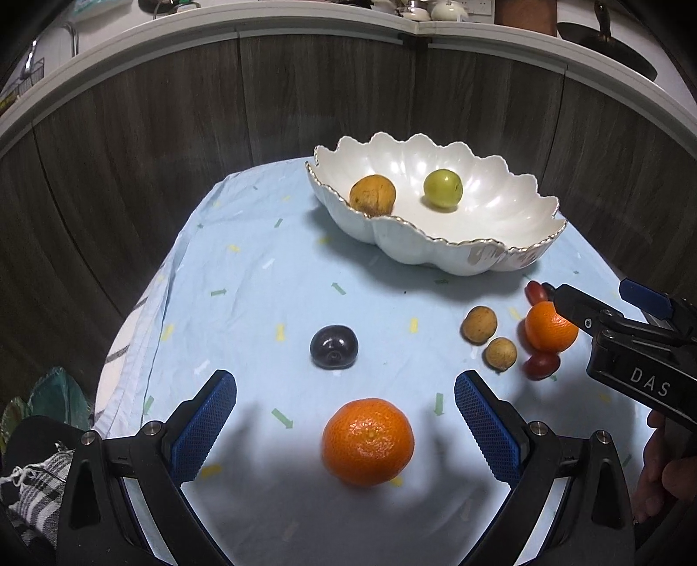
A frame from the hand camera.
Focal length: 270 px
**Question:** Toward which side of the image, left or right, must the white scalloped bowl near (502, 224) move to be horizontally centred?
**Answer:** left

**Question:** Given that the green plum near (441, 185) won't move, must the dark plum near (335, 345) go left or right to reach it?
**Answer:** right

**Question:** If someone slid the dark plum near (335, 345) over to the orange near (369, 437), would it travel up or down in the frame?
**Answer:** down

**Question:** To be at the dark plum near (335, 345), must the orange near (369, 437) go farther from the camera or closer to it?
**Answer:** farther

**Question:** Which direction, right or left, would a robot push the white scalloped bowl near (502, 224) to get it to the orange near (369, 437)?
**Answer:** left

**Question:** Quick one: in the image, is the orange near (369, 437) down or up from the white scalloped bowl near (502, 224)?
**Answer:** down

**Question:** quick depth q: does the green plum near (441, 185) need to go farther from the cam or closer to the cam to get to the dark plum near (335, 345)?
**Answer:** closer

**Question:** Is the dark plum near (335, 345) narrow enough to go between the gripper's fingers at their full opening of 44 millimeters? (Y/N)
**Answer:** Y

